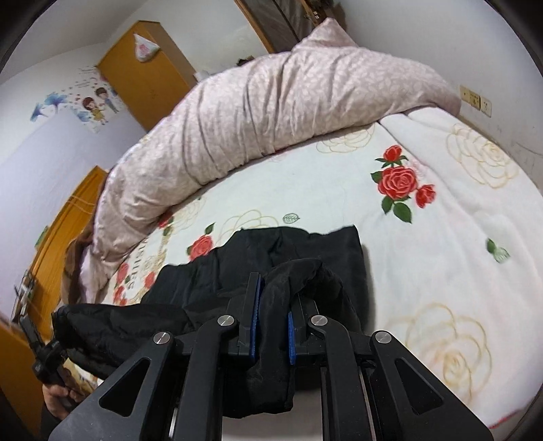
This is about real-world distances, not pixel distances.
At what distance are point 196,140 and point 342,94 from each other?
49.3cm

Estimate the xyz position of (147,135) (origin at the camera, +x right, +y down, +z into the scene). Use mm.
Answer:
(-504, -380, 692)

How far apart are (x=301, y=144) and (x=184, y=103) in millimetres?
514

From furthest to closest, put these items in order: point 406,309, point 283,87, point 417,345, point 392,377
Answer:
point 283,87 → point 406,309 → point 417,345 → point 392,377

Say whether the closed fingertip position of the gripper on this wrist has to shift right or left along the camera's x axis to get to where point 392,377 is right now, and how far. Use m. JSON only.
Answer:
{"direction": "right", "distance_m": 0.037}

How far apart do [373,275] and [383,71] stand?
506 millimetres

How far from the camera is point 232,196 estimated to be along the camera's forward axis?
2.057 feet

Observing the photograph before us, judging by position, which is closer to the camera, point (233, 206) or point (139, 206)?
point (233, 206)

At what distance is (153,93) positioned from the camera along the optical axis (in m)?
1.758

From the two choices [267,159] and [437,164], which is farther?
[267,159]

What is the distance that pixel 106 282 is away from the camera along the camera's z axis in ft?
2.490

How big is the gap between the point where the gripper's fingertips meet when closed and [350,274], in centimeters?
16.2

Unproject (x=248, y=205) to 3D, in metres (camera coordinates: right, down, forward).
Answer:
(-0.056, -0.061, 0.555)

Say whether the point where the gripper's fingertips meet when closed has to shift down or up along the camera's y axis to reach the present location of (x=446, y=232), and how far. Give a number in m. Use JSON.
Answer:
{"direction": "up", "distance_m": 0.029}

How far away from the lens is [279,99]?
54.7 cm

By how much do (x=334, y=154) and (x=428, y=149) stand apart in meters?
0.249

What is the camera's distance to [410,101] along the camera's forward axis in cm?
36.7

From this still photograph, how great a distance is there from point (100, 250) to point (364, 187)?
3.448 ft

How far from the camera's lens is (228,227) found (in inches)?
21.26

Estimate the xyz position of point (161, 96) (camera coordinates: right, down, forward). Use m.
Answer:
(-1.237, -1.502, 1.805)

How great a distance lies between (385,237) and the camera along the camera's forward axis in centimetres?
31.0

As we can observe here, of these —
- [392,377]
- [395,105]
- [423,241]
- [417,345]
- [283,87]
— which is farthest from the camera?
[283,87]

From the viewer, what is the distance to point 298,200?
471 millimetres

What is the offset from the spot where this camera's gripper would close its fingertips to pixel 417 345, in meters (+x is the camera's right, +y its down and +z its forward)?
(0.192, 0.118, 0.061)

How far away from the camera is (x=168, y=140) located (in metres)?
0.658

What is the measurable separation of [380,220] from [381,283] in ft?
0.383

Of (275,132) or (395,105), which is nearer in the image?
(395,105)
